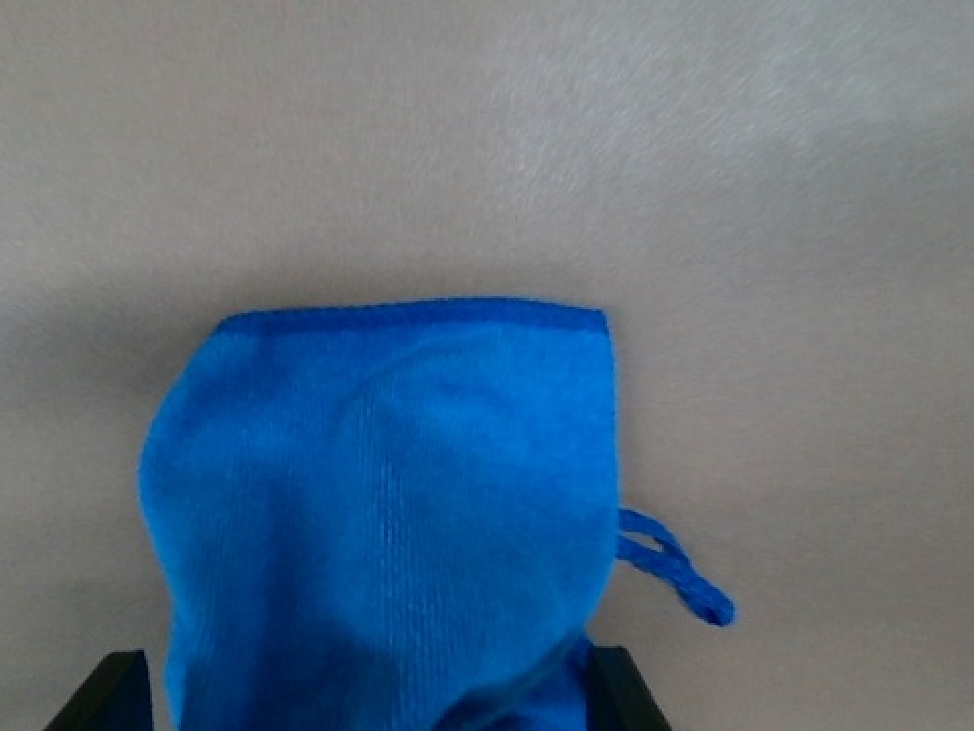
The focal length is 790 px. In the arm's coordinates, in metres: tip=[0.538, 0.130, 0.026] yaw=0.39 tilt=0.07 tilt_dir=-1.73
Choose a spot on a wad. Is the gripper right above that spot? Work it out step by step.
Wad: pixel (376, 545)
Where the gripper would land: (369, 668)
Gap right in the picture ≈ 0.002 m
Gap up in the picture ≈ 0.029 m
Picture right, in the arm's axes = (cos(yaw), sin(yaw)) = (cos(0.39), sin(0.39)) = (0.925, 0.380)
Picture up, in the arm's axes = (-sin(yaw), cos(yaw)) = (-0.380, 0.925)
Move = gap right × picture right + gap up × picture up = 0.002 × (0.925, 0.380) + 0.029 × (-0.380, 0.925) = (-0.009, 0.028) m
Target = tip + move = (0.538, 0.130) + (-0.009, 0.028) = (0.529, 0.158) m
Length of the move = √((-0.009)² + 0.028²) = 0.029 m
Lined up (within 0.02 m)? 0.029 ≥ 0.02, so no
